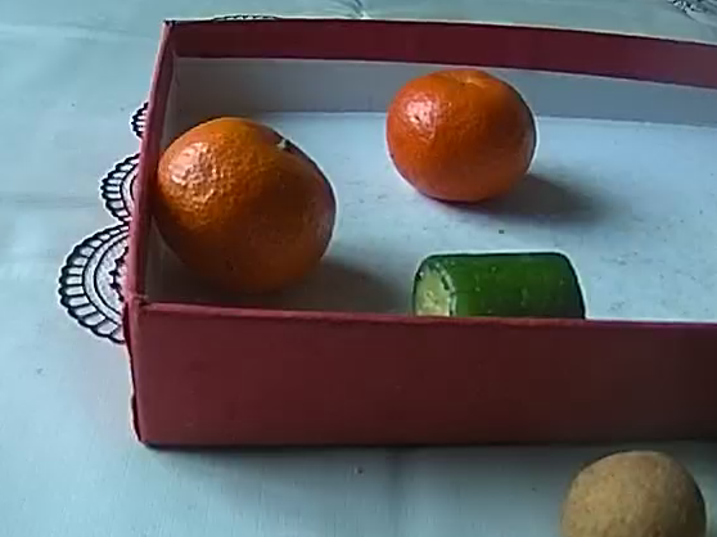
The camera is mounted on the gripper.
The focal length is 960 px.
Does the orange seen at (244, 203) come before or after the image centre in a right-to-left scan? after
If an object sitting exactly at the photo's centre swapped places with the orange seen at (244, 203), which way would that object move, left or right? left
